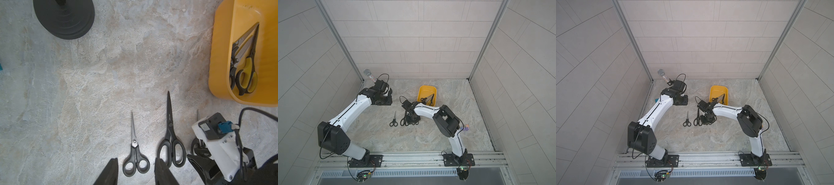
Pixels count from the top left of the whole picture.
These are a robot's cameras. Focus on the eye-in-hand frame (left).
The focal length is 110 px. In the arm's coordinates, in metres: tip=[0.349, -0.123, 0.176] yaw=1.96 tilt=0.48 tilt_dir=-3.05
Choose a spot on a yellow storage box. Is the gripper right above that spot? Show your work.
Yellow storage box: pixel (218, 63)
Where the gripper would land: (128, 119)
Offset right in the image: about 0.192 m
Offset up in the image: about 0.115 m
Image right, in the arm's axes = (cos(yaw), sin(yaw)) = (cos(1.96), sin(1.96)) = (-0.379, 0.925)
Image up, in the arm's axes = (-sin(yaw), cos(yaw)) = (-0.925, -0.379)
Move = offset right * image right + offset up * image up = 0.192 * (-0.379, 0.925) + 0.115 * (-0.925, -0.379) = (-0.179, 0.134) m
Target = tip + move = (0.349, -0.123) + (-0.179, 0.134) = (0.170, 0.011) m
Length of the move = sqrt((-0.179)^2 + 0.134^2) = 0.224 m
Lined up (within 0.02 m)? 0.224 >= 0.02, so no
